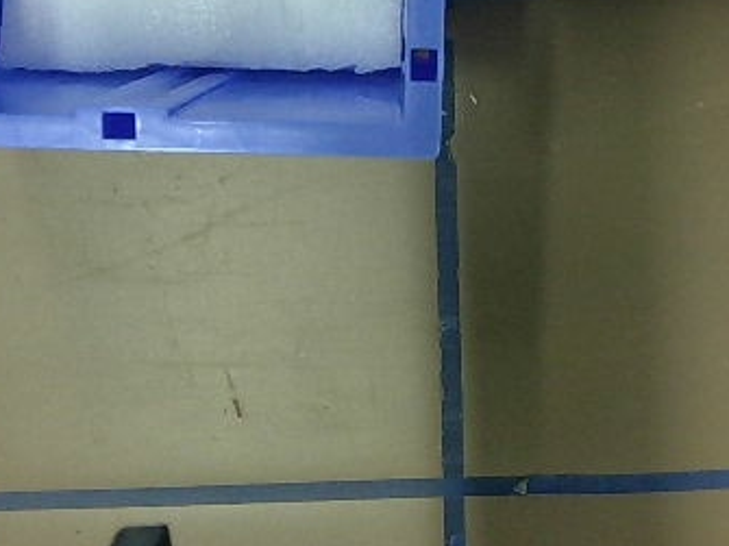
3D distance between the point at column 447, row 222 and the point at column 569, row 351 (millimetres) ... 85
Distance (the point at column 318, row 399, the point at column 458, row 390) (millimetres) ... 67
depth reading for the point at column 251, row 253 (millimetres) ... 472
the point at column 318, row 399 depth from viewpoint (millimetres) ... 491
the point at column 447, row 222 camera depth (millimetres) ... 464
